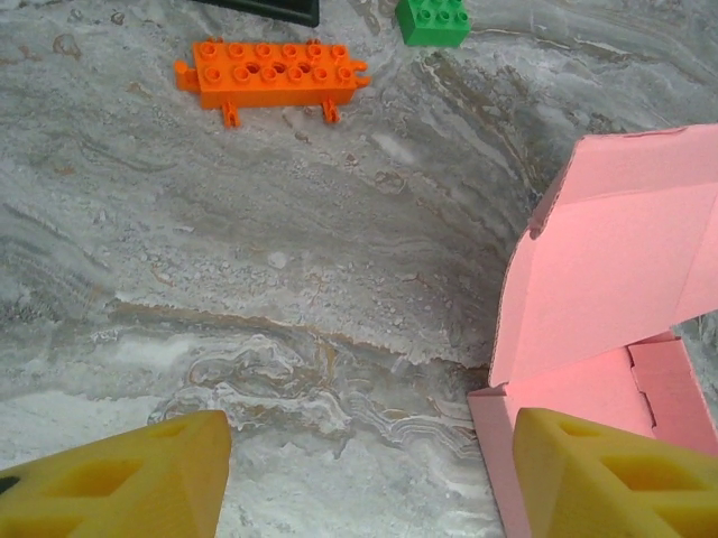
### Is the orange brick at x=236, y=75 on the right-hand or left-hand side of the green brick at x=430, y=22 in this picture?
left

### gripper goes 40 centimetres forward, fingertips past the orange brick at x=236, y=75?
yes

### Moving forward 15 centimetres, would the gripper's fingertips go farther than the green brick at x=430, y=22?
no

